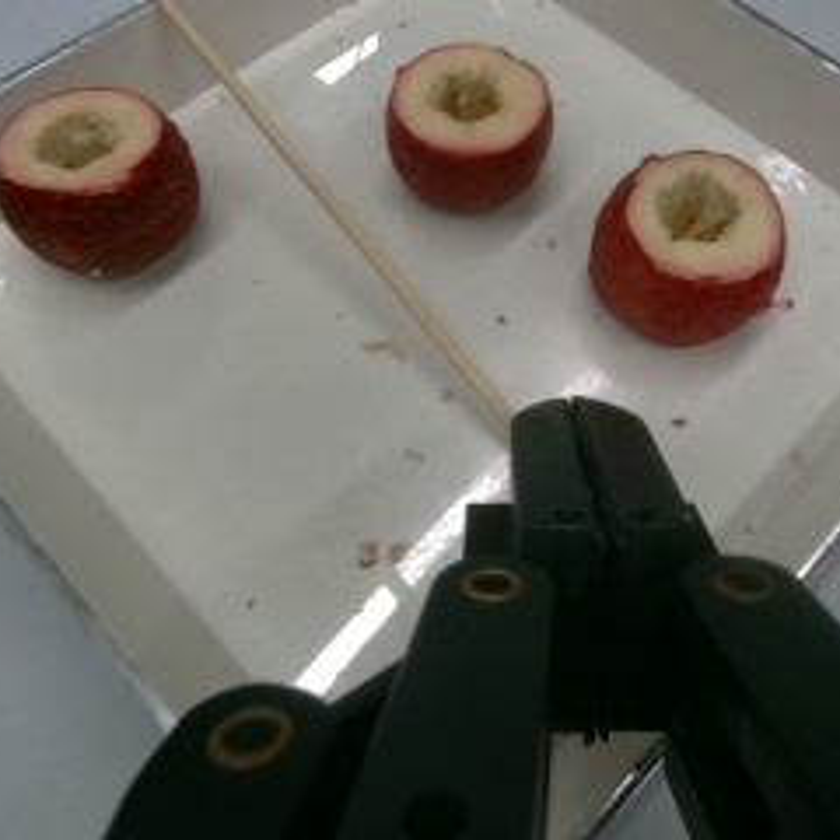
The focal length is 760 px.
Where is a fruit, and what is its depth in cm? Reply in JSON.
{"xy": [89, 166], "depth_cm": 11.9}
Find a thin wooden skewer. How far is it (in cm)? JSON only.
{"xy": [372, 253], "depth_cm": 13.6}
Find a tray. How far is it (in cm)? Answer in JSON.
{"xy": [218, 428], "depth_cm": 12.2}
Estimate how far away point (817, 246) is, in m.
0.139
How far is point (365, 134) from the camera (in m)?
0.148
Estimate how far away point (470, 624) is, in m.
0.064
